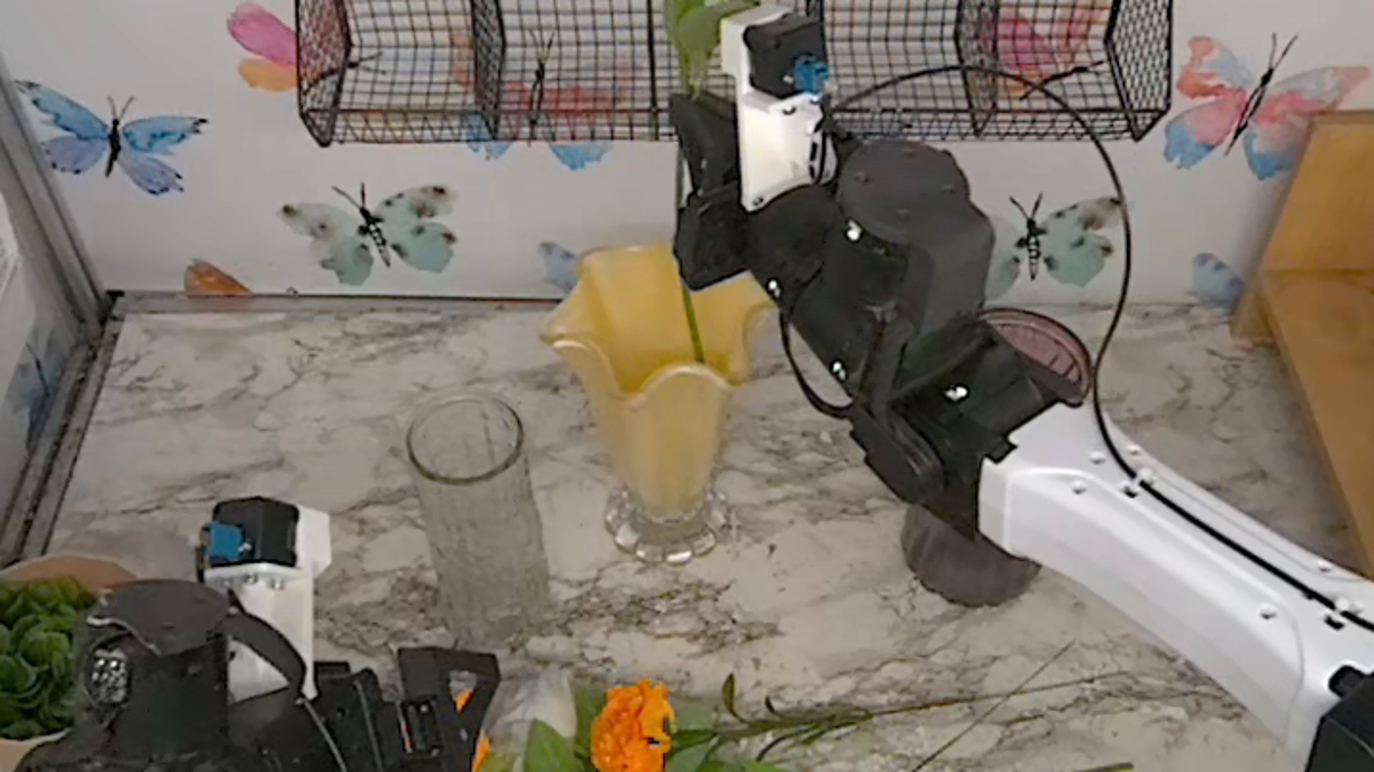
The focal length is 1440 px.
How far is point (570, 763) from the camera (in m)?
0.893
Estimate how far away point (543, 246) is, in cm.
122.1
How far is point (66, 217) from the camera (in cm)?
119.8
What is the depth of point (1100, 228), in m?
1.199
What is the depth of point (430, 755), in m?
0.648
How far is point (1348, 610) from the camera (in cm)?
53.7
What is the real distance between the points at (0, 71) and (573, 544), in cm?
55.6
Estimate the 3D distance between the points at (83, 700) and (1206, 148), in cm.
93.4
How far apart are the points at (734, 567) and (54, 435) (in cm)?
59.0
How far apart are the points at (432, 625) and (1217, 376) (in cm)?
66.4
